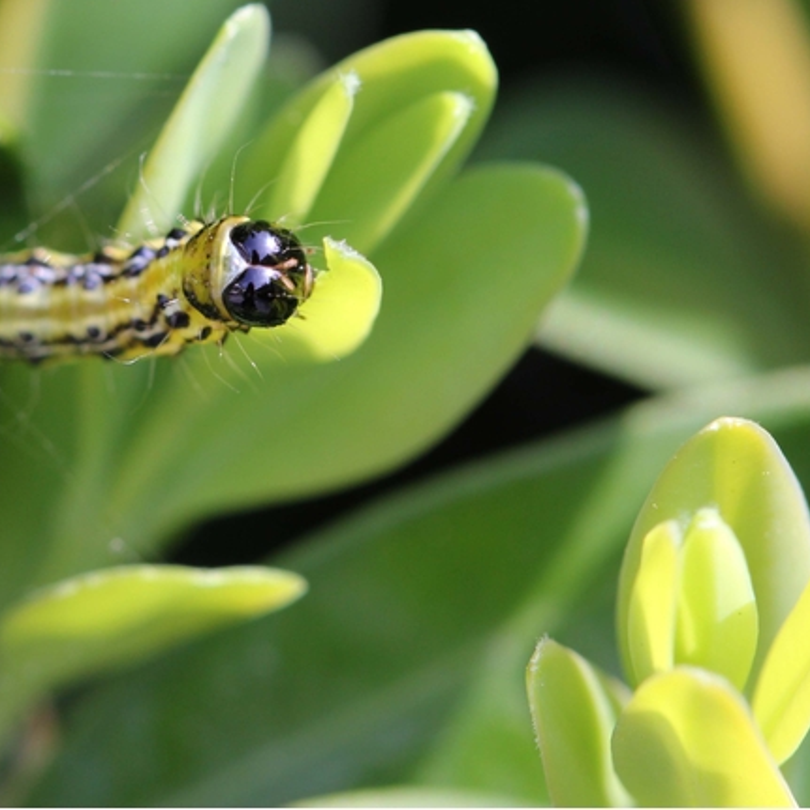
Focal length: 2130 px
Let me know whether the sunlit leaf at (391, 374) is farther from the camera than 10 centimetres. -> nope
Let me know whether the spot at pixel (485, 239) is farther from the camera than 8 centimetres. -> nope
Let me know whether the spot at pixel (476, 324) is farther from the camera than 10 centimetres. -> nope
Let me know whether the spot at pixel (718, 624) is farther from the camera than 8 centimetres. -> nope
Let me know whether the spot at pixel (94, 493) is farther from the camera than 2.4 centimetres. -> yep
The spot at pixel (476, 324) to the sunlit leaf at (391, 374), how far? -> 0.3 centimetres
